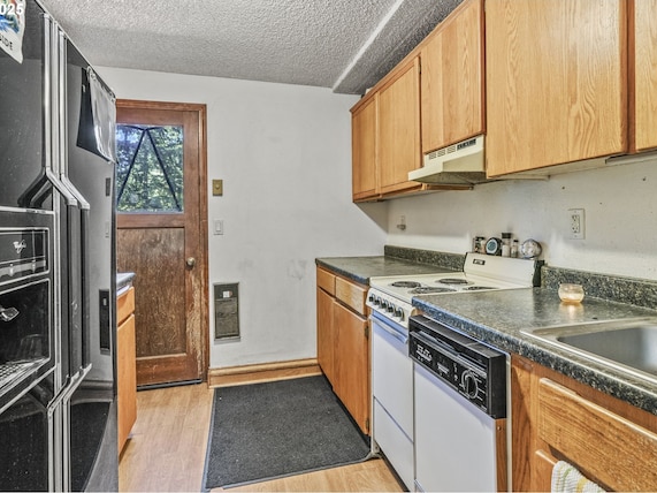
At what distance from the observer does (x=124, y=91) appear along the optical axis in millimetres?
2707

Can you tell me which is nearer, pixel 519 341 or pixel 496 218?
pixel 519 341

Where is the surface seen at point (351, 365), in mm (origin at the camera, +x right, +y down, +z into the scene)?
(135, 683, 2151)

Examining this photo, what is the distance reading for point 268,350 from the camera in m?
2.97

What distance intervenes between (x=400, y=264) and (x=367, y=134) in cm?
96

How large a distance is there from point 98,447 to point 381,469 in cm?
122

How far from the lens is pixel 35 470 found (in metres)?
0.89

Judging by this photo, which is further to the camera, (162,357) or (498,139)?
(162,357)

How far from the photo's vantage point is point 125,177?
9.01 feet

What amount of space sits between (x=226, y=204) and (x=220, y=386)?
4.45 ft

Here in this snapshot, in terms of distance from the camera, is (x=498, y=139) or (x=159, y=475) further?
(x=159, y=475)

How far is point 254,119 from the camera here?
2.92m

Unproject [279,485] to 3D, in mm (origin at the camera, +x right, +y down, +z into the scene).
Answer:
(-221, 1075, 1699)

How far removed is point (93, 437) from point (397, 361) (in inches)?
43.5

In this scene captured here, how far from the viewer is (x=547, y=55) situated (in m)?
1.17

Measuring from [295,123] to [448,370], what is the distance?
7.82ft

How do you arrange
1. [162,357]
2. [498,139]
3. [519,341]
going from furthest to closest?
1. [162,357]
2. [498,139]
3. [519,341]

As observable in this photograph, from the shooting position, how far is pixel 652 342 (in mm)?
1018

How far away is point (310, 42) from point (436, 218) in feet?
4.44

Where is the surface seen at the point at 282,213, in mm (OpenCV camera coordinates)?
(-361, -261, 2991)

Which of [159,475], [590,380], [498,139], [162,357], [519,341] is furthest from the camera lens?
[162,357]

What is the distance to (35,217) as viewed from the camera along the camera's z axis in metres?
0.88

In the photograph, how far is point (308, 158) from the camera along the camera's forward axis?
3029 millimetres
